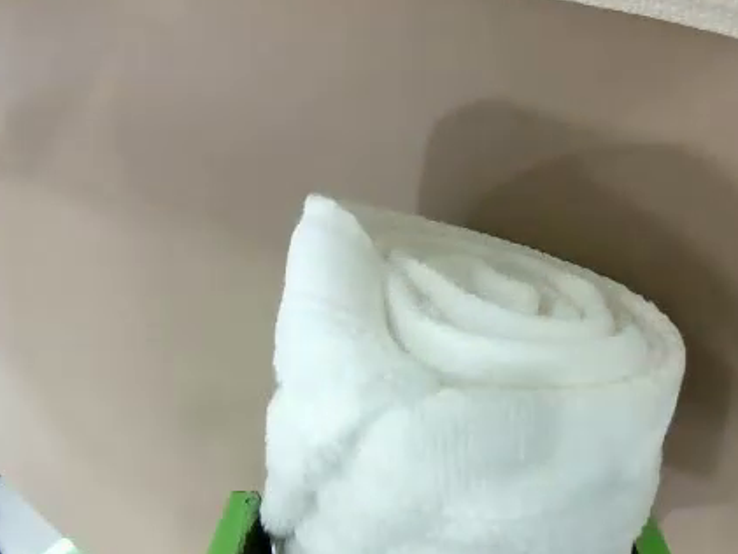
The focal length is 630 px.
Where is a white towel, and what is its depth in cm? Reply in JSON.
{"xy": [475, 400], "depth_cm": 9.8}
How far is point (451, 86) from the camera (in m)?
0.15
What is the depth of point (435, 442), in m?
0.10
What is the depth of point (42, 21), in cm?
20.6
